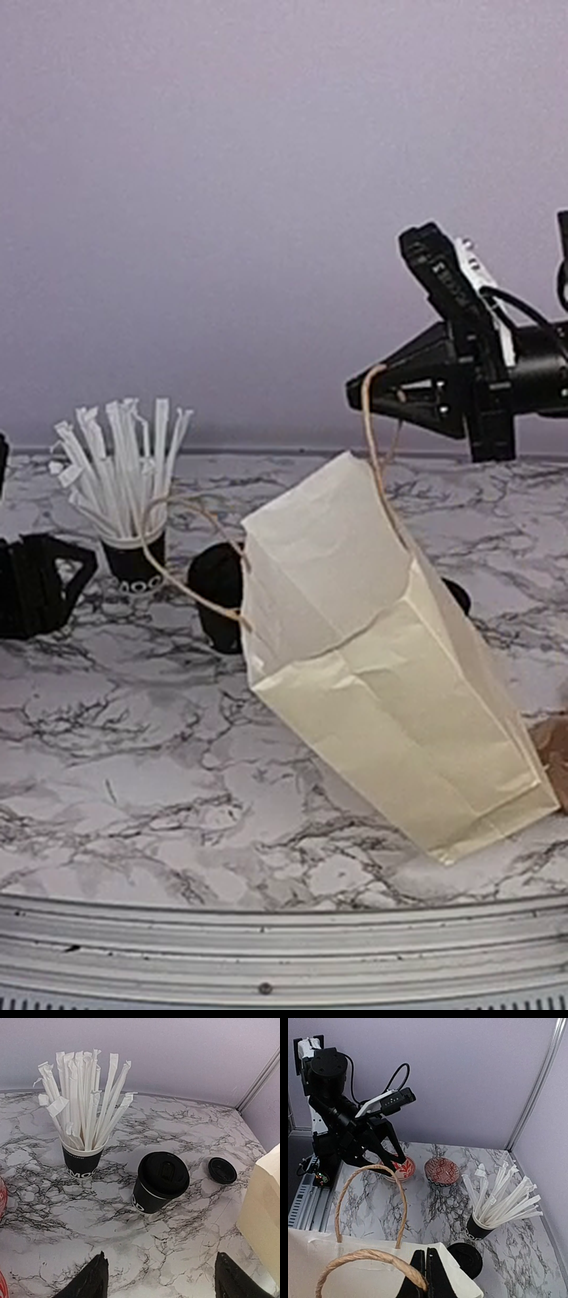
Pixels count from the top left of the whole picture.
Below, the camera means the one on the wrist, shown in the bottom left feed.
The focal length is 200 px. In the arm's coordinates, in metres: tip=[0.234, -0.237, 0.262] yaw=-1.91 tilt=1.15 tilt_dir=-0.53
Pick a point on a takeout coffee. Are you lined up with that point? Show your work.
Takeout coffee: pixel (161, 1181)
Where the gripper would land if lowered vertically: (104, 1283)
Offset right in the image ≈ 0.056 m
Offset up in the image ≈ 0.146 m
Image right, in the arm's axes = (cos(yaw), sin(yaw)) = (cos(-1.91), sin(-1.91)) = (-0.333, -0.943)
Image up, in the arm's axes = (-sin(yaw), cos(yaw)) = (0.943, -0.333)
Move = offset right × image right + offset up × image up = 0.056 × (-0.333, -0.943) + 0.146 × (0.943, -0.333) = (0.119, -0.101) m
Target = tip + move = (0.234, -0.237) + (0.119, -0.101) = (0.353, -0.338) m
Length of the move = √(0.119² + (-0.101)²) = 0.156 m
Lined up (within 0.02 m)? 0.156 ≥ 0.02, so no
